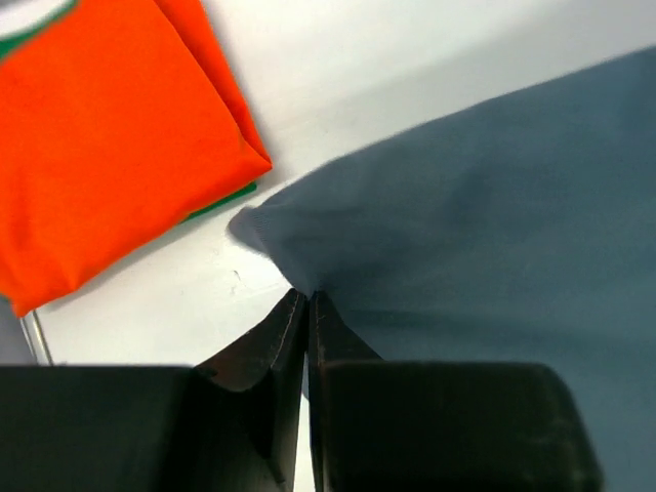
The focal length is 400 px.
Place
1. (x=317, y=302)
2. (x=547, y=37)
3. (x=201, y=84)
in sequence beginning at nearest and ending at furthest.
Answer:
(x=317, y=302), (x=201, y=84), (x=547, y=37)

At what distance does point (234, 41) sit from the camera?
0.374 metres

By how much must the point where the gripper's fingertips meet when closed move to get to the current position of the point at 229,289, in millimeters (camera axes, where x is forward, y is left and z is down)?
(219, 82, 17)

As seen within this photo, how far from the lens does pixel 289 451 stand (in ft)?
0.259

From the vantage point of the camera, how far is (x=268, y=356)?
85 millimetres

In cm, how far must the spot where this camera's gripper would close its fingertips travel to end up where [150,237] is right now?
22.9

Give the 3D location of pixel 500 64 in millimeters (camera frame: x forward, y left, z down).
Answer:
(355, -158, -169)

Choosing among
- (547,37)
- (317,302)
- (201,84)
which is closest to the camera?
(317,302)

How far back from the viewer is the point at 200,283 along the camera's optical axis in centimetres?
37.1

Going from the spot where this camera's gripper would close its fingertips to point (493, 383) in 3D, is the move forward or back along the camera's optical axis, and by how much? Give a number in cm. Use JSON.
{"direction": "back", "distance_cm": 11.6}

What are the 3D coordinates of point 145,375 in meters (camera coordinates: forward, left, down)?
(0.034, 0.015, 0.010)

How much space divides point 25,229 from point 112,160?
0.094m

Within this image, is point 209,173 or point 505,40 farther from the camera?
point 505,40

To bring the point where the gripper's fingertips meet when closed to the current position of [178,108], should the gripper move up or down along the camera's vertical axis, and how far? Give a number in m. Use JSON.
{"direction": "up", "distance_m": 0.129}

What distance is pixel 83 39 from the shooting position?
0.312 metres

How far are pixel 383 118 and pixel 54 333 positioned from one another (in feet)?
1.220

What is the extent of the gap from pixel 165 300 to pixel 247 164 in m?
0.156

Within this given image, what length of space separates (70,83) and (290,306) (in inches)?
12.14

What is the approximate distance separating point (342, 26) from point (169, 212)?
23.1cm

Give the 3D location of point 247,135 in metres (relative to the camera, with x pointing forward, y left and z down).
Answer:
(0.333, 0.064, -0.097)

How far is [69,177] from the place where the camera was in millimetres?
318

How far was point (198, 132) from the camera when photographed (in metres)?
0.310

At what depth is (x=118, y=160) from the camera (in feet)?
1.029

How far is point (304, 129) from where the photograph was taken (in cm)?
36.7

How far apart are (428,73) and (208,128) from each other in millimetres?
202

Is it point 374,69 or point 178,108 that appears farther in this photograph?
point 374,69

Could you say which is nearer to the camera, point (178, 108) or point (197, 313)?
point (178, 108)
